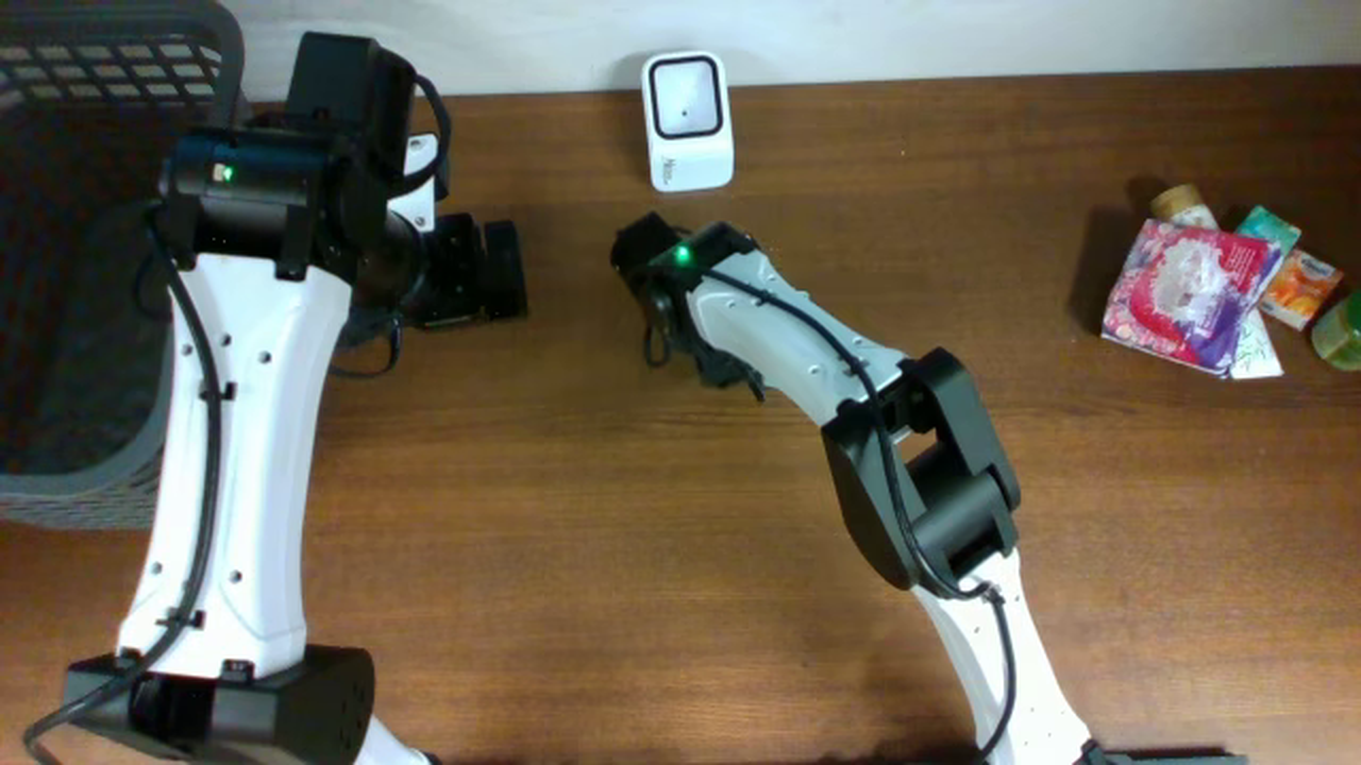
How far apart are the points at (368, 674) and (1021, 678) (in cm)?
40.5
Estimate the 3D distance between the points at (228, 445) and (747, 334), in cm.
33.8
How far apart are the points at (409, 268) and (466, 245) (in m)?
0.058
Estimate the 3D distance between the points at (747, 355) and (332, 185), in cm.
32.0
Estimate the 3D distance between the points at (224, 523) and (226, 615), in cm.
3.8
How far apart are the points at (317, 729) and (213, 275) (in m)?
0.207
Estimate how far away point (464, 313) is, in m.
0.592
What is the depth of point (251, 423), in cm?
41.1
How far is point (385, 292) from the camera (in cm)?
54.2
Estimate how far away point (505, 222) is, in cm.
62.6
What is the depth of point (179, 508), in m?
0.409
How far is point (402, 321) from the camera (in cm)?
59.5
